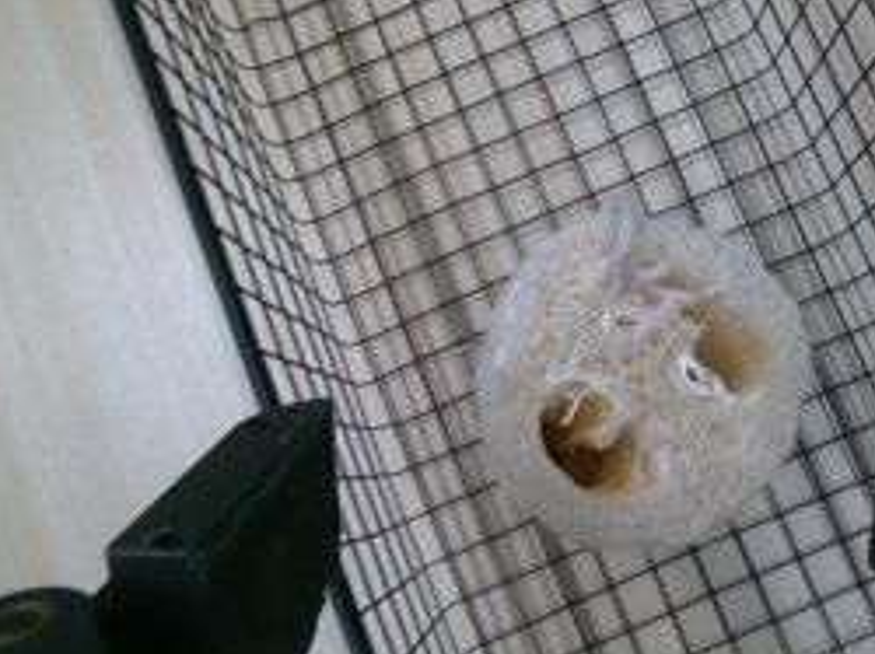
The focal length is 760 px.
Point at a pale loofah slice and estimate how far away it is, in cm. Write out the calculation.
Pixel: (642, 382)
Edge pixels: (582, 544), (699, 229)
Size in pixels = √((699 − 582)² + (544 − 229)²) = 336 px
Actual size ≈ 6.0 cm
Depth = focal length × actual size / size in pixels = 760 × 6.0 / 336 = 13.6 cm
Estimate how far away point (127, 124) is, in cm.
23.1
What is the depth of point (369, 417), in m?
0.22
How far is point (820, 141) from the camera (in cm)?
22.0
